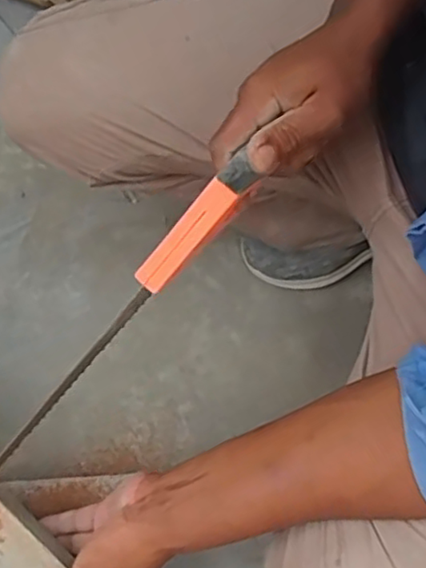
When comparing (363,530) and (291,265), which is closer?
(363,530)

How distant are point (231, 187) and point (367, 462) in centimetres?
19.2

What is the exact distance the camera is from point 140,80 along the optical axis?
50.2 centimetres

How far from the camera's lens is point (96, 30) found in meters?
0.510

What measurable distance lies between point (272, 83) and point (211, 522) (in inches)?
11.48

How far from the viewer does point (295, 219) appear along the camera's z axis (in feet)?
2.195

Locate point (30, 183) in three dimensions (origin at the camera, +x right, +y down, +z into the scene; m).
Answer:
(-0.231, -0.127, 0.804)

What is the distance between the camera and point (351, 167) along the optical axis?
0.521 metres

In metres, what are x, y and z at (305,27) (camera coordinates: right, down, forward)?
(0.076, -0.210, 0.523)

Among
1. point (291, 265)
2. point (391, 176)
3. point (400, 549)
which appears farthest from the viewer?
point (291, 265)

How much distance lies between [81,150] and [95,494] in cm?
31.6

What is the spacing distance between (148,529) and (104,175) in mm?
290

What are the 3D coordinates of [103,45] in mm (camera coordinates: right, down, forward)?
(-87, -190, 507)

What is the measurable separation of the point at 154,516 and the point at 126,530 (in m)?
0.022

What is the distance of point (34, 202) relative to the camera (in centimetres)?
79.1

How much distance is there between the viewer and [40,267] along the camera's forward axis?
75.9 cm

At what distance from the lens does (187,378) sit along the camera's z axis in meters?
0.723

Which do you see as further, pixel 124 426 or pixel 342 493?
pixel 124 426

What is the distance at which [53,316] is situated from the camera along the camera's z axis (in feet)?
2.439

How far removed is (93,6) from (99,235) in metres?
0.310

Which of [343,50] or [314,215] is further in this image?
[314,215]

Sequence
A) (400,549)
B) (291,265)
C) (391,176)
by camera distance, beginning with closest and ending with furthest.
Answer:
(400,549) → (391,176) → (291,265)

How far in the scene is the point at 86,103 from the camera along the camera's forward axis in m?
0.506
